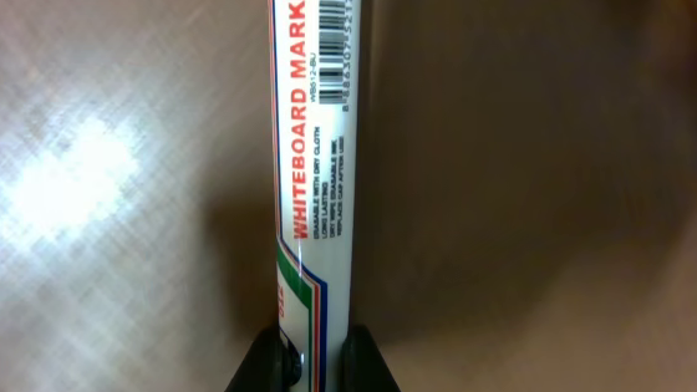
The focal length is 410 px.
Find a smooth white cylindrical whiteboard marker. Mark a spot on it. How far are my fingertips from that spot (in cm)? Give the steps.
Where the fingertips would meet: at (300, 350), depth: about 9.5 cm
Smooth white cylindrical whiteboard marker: at (315, 8), depth: about 6.1 cm
Forward = object depth - fingertip depth = 6.1 - 9.5 = -3.4 cm
Right of the fingertips: about 0.3 cm
Down from the fingertips: about -6.4 cm
Total distance = sqrt(forward^2 + right^2 + down^2) = sqrt((-3.4)^2 + 0.3^2 + (-6.4)^2) = 7.3 cm
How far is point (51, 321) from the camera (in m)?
0.09
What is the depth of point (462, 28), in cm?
8.0
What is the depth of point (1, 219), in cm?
8.3
